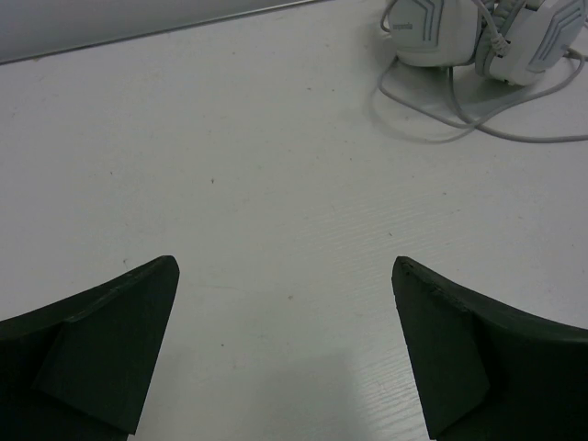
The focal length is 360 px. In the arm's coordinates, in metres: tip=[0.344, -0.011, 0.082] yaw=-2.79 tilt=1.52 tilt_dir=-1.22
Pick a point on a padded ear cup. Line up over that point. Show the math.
Padded ear cup: at (487, 55)
Spot straight below the gripper: (290, 328)
Error right in the image: about 0.168 m
Error up in the image: about 0.211 m
Image right, in the arm's axes = (cos(yaw), sin(yaw)) = (cos(-2.79), sin(-2.79)) = (-0.939, -0.344)
Image up, in the arm's axes = (-sin(yaw), cos(yaw)) = (0.344, -0.939)
Move = error right * image right + error up * image up = 0.168 * (-0.939, -0.344) + 0.211 * (0.344, -0.939) = (-0.085, -0.256) m
Goal = tip + move = (0.344, -0.011) + (-0.085, -0.256) = (0.259, -0.267) m
Distance to move = sqrt((-0.085)^2 + (-0.256)^2) = 0.270 m
Lined up to begin with (within 0.02 m)? 0.270 >= 0.02, so no
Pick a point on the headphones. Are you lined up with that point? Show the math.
Headphones: at (513, 40)
Spot straight below the gripper: (290, 328)
Error right in the image: about 0.179 m
Error up in the image: about 0.203 m
Image right, in the arm's axes = (cos(yaw), sin(yaw)) = (cos(-2.79), sin(-2.79)) = (-0.939, -0.344)
Image up, in the arm's axes = (-sin(yaw), cos(yaw)) = (0.344, -0.939)
Move = error right * image right + error up * image up = 0.179 * (-0.939, -0.344) + 0.203 * (0.344, -0.939) = (-0.098, -0.252) m
Goal = tip + move = (0.344, -0.011) + (-0.098, -0.252) = (0.246, -0.263) m
Distance to move = sqrt((-0.098)^2 + (-0.252)^2) = 0.270 m
Lined up (within 0.02 m)? 0.270 >= 0.02, so no
